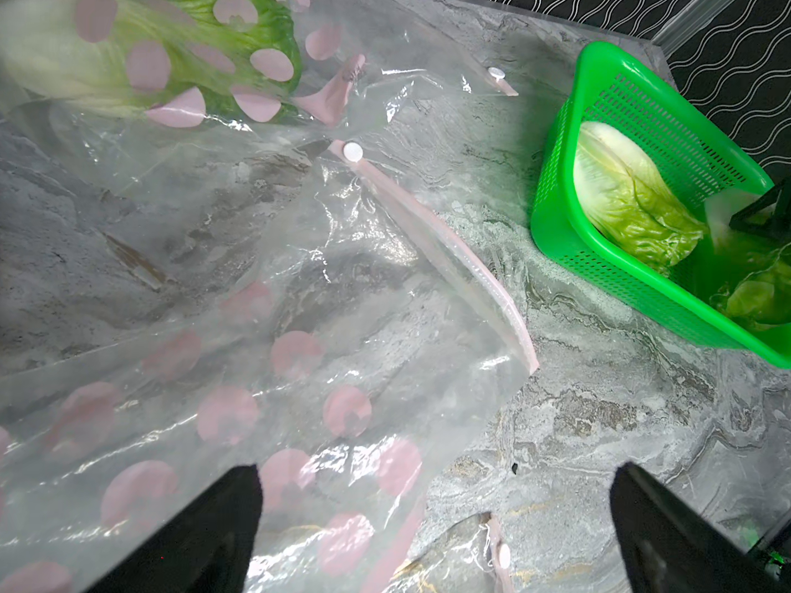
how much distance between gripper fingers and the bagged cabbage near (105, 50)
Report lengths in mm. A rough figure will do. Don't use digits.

Two hundred fifty-nine millimetres.

